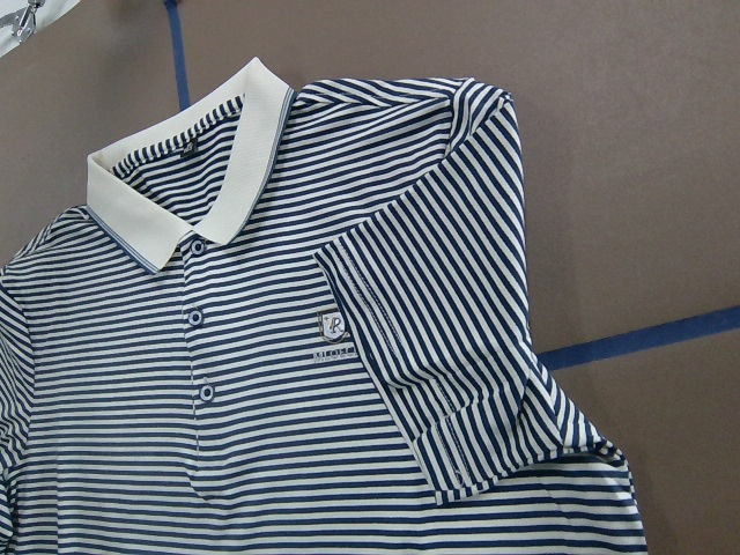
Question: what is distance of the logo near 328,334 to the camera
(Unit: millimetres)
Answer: I'd estimate 324 millimetres.

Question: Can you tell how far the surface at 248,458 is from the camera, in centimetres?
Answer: It's 32.8 centimetres away.

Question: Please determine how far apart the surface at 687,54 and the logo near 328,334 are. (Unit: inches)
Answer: Somewhere around 9.6 inches.

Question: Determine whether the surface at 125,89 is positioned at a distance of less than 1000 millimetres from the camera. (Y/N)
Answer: Y

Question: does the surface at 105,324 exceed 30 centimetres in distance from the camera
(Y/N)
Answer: Y

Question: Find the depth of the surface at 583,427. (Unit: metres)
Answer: Maybe 0.249 metres.

